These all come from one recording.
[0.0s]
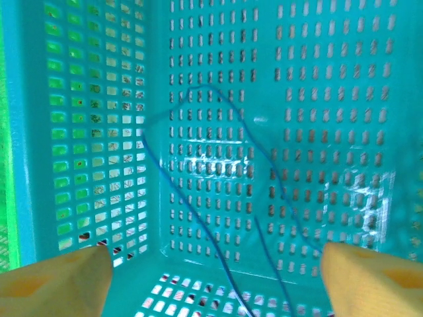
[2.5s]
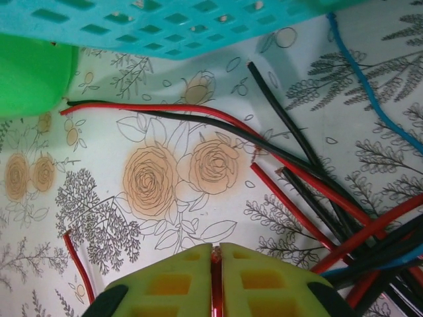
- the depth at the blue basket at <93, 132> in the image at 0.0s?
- 7.3 in
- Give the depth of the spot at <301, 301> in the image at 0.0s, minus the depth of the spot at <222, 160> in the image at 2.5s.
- 2.9 in
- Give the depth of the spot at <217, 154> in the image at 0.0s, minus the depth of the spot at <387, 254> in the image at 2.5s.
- 5.6 in
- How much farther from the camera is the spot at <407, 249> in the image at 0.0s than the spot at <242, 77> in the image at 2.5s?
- 2.1 in
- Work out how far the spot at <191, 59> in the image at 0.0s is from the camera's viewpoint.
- 8.5 in
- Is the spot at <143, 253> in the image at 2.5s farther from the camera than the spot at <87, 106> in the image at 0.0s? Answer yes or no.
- no
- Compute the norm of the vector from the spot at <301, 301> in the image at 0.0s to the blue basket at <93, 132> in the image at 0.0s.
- 7.9 in
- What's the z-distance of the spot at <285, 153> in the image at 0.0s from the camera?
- 7.9 in
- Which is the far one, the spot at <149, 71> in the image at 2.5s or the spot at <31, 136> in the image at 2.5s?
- the spot at <31, 136> in the image at 2.5s
